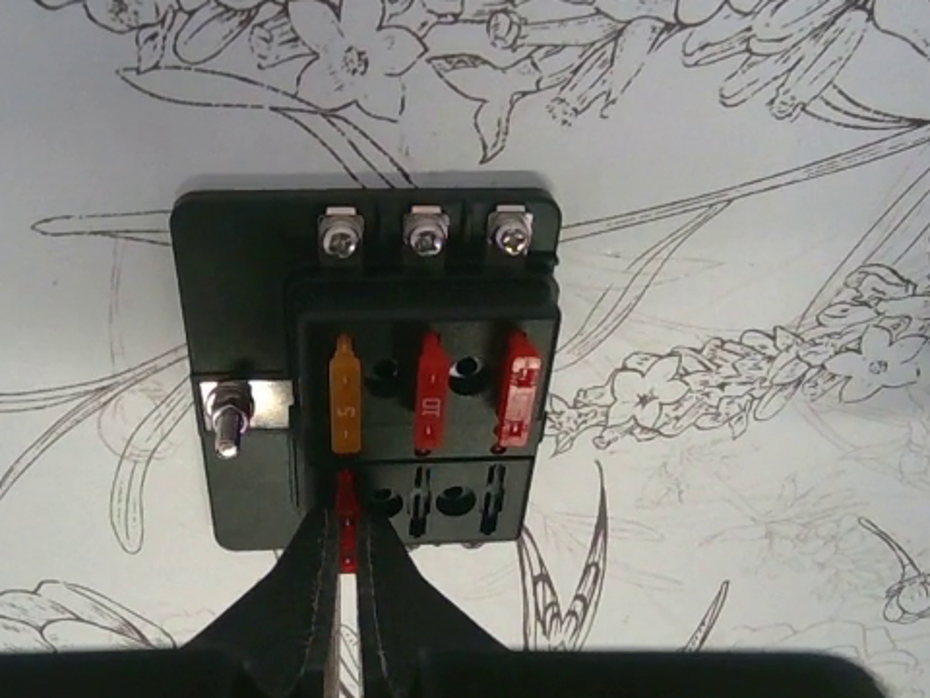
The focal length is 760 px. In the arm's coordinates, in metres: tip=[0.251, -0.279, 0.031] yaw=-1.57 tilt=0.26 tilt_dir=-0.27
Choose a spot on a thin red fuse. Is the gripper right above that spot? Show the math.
Thin red fuse: at (520, 382)
Spot straight below the gripper: (323, 445)
Gap right in the picture ≈ 0.035 m
Gap up in the picture ≈ 0.031 m
Picture right, in the arm's axes = (cos(yaw), sin(yaw)) = (cos(-1.57), sin(-1.57)) = (0.001, -1.000)
Picture up, in the arm's axes = (-sin(yaw), cos(yaw)) = (1.000, 0.001)
Move = gap right × picture right + gap up × picture up = 0.035 × (0.001, -1.000) + 0.031 × (1.000, 0.001) = (0.031, -0.035) m
Target = tip + move = (0.251, -0.279) + (0.031, -0.035) = (0.282, -0.314) m
Distance to move = √(0.031² + (-0.035)²) = 0.047 m
Lined up (within 0.02 m)? 0.047 ≥ 0.02, so no
